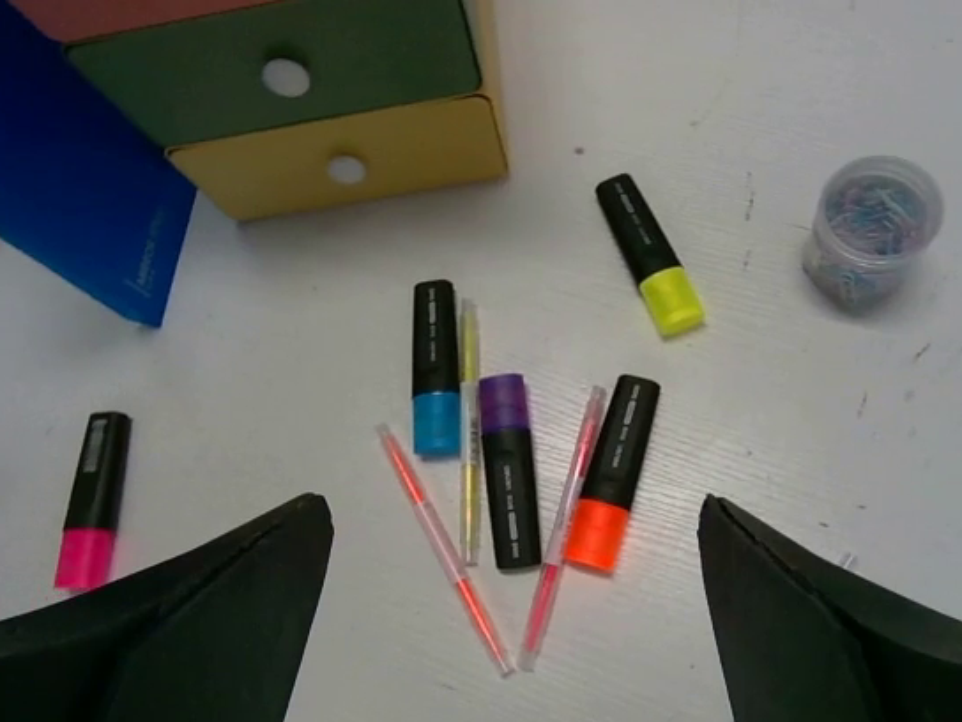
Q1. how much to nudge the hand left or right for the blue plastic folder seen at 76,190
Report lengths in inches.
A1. 9.9 inches to the left

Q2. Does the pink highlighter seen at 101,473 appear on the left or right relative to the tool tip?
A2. left

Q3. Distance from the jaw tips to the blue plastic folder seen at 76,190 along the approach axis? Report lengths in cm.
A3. 25.8 centimeters

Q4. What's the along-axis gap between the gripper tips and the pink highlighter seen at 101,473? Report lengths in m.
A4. 0.153 meters

